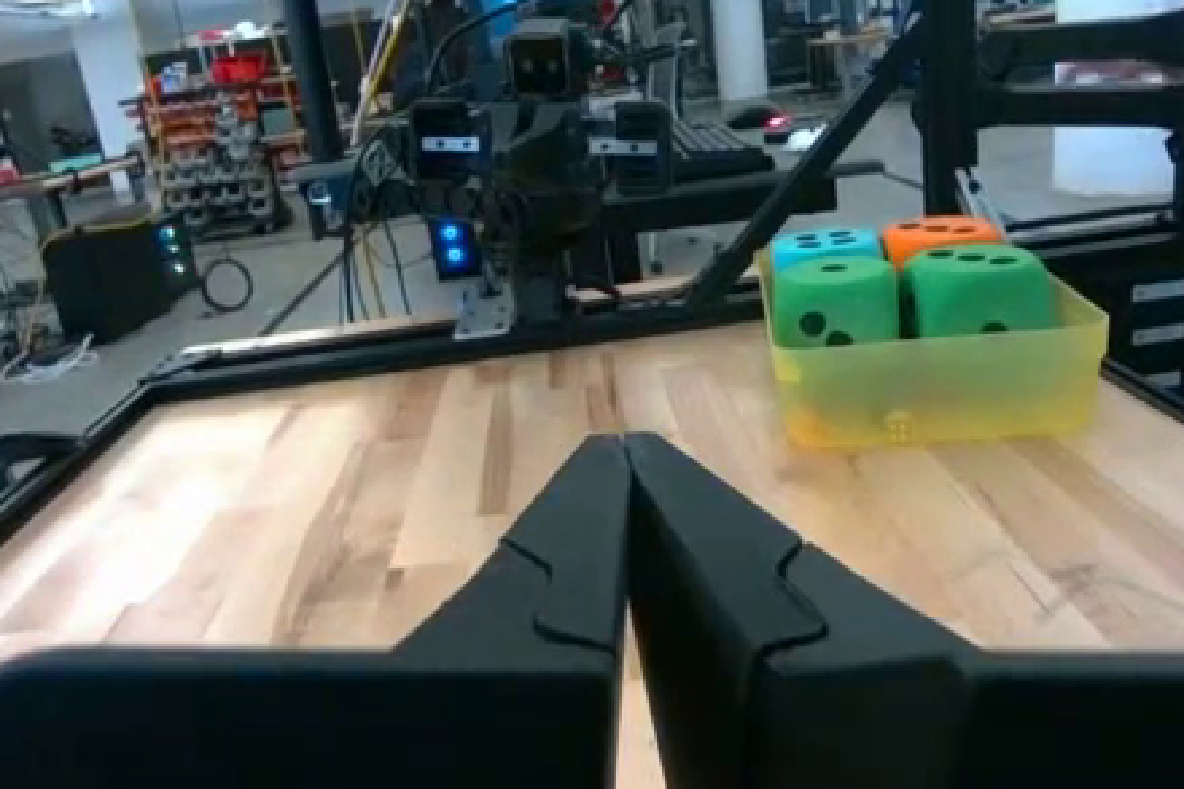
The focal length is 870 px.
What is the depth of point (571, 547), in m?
0.073
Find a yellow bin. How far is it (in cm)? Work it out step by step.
Position in the image: (964, 386)
Edge pixels: (781, 395), (1103, 350)
Apparent size = √((1103 - 781)² + (395 - 350)²) = 325 px
Actual size ≈ 17.5 cm
Distance from the camera = focal length × actual size / apparent size = 870 × 17.5 / 325 = 46.8 cm
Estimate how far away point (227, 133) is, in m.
5.192
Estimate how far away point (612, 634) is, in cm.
6.1
